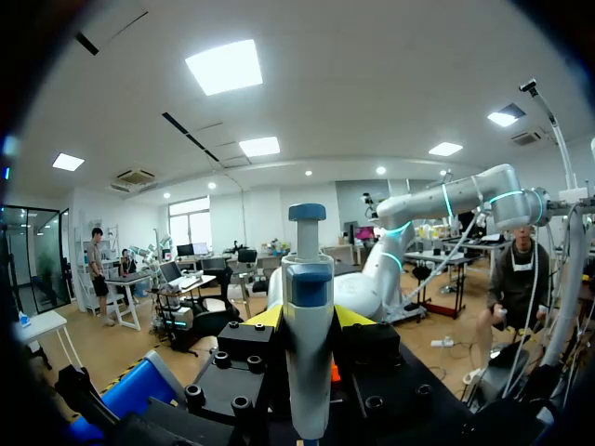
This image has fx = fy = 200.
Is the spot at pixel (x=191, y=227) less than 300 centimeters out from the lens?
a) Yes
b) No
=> b
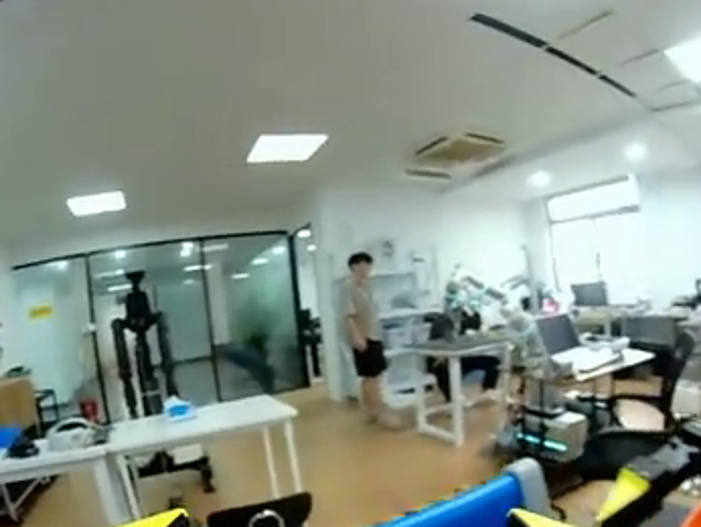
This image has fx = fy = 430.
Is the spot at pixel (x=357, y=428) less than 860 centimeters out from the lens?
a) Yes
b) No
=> a
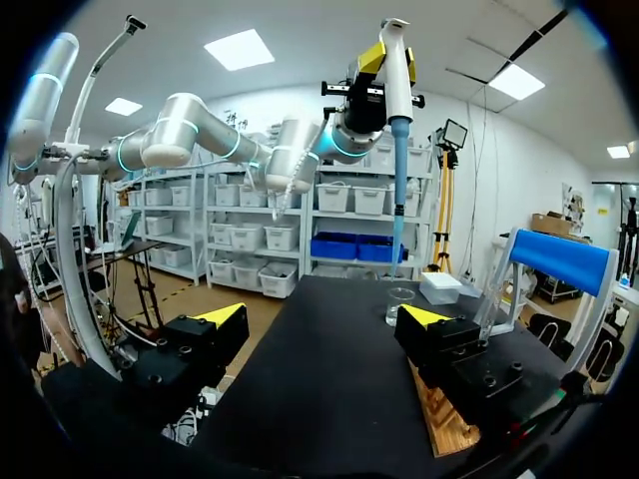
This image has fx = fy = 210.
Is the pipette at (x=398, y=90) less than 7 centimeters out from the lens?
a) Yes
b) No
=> b
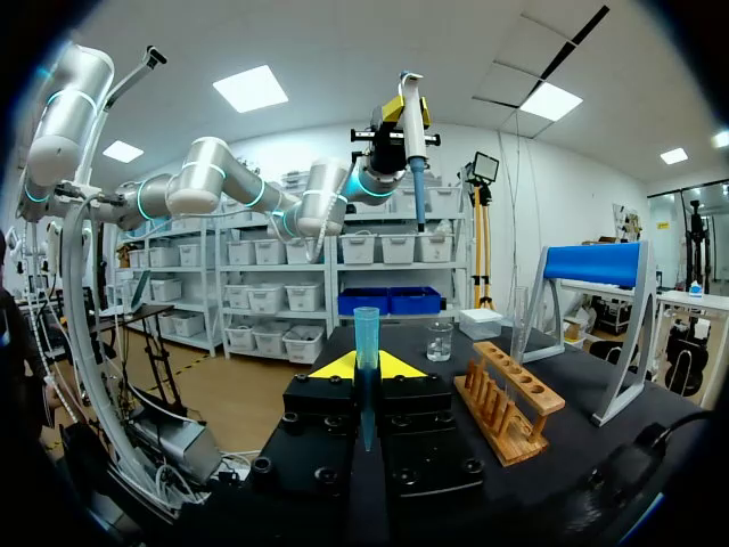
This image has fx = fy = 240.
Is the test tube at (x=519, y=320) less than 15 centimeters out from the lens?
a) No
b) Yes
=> a
